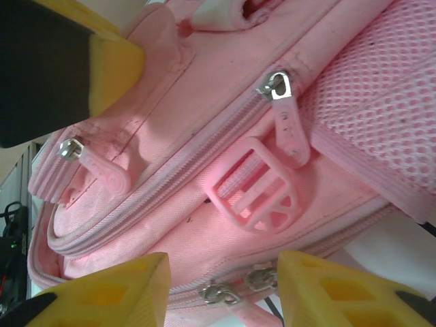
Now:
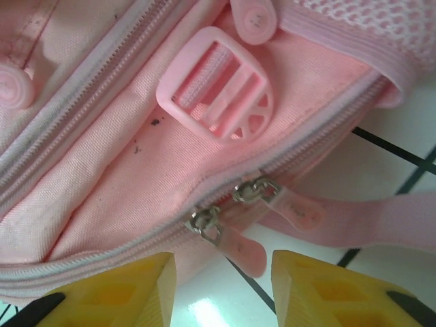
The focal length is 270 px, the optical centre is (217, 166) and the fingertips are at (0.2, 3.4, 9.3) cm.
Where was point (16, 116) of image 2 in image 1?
[116, 198]
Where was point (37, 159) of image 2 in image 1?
[123, 226]
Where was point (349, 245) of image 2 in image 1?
out of view
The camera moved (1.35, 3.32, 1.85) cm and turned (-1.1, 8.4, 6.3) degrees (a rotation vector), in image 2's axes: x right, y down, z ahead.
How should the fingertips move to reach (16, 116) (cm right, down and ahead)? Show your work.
In image 1: (116, 198)
Lens distortion: small
With the camera's turn undone = (116, 198) rotated by (1.1, -8.4, -6.3) degrees = (73, 209)
Shift in y = 209 − 116 = 93 px
Pixels from centre = 209 − 166 = 43 px
Depth = (focal length × move down − pixels from centre × move ahead) ÷ shift = (270 × 3.32 − 43 × 1.85) ÷ 93 = (896.4 − 79.55) ÷ 93 = 816.85 ÷ 93 = 8.8 cm
Right of the camera = (x − centre x) × depth ÷ focal length = (16 − 217) × 8.8 ÷ 270 = -6.6 cm
Down from the camera = (y − centre y) × depth ÷ focal length = (116 − 166) × 8.8 ÷ 270 = -1.6 cm
Offset = (right, down, depth) − fingertips = (-6.6, -1.6, 8.8) − (0.2, 3.4, 9.3) = (-6.8, -5.0, -0.5) cm
If I closed now, would that point be between the fingertips? no
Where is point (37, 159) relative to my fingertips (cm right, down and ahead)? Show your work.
In image 1: (123, 226)
Lens distortion: small
With the camera's turn undone = (123, 226) rotated by (1.1, -8.4, -6.3) degrees = (84, 237)
Shift in y = 237 − 159 = 78 px
Pixels from centre = 237 − 166 = 71 px
Depth = (focal length × move down − pixels from centre × move ahead) ÷ shift = (270 × 3.32 − 71 × 1.85) ÷ 78 = (896.4 − 131.35) ÷ 78 = 765.05 ÷ 78 = 9.8 cm
Right of the camera = (x − centre x) × depth ÷ focal length = (37 − 217) × 9.8 ÷ 270 = -6.5 cm
Down from the camera = (y − centre y) × depth ÷ focal length = (159 − 166) × 9.8 ÷ 270 = -0.3 cm
Offset = (right, down, depth) − fingertips = (-6.5, -0.3, 9.8) − (0.2, 3.4, 9.3) = (-6.7, -3.7, 0.5) cm
If I closed now, would that point be between the fingertips? no
